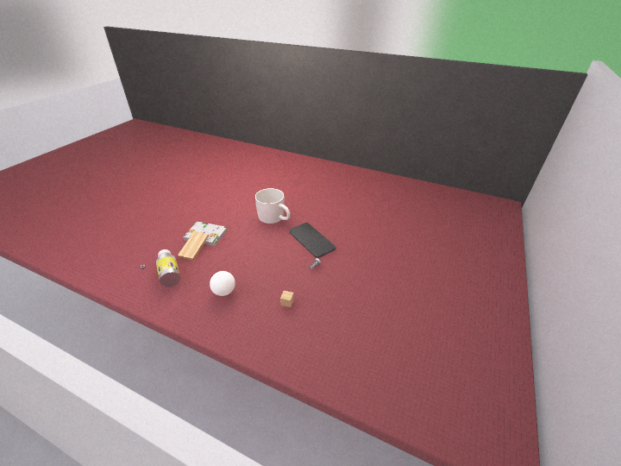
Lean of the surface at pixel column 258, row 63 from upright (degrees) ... 0
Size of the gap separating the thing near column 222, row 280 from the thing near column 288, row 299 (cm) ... 11
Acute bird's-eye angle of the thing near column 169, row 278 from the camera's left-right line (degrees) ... 64
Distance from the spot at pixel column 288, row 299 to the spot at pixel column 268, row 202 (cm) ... 40
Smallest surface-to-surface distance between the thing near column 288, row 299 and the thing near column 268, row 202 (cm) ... 27
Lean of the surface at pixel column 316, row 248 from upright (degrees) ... 89
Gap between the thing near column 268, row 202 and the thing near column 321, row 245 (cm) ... 3
